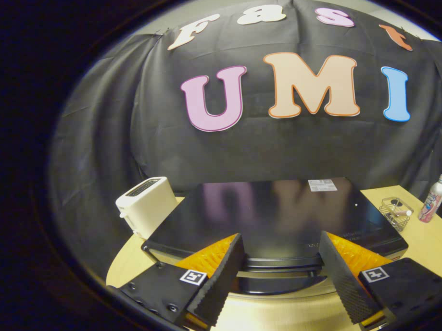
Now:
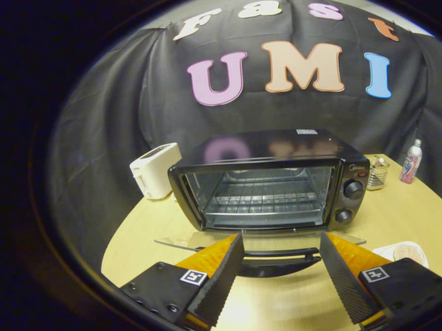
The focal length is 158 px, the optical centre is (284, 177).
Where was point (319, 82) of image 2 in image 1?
[331, 105]
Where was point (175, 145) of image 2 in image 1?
[165, 180]
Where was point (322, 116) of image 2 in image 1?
[334, 145]
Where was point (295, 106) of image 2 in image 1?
[303, 134]
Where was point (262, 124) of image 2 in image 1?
[266, 156]
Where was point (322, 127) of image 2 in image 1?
[335, 159]
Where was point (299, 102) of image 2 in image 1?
[308, 130]
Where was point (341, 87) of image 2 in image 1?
[356, 111]
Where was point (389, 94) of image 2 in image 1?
[408, 116]
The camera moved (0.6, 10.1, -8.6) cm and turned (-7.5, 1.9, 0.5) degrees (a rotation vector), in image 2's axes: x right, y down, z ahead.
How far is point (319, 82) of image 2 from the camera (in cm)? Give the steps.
In image 1: (331, 105)
Lens distortion: too large to triangulate
Estimated depth ≈ 55.9 cm
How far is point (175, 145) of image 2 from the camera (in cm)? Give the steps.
In image 1: (165, 180)
Lens distortion: too large to triangulate
Estimated depth ≈ 49.2 cm
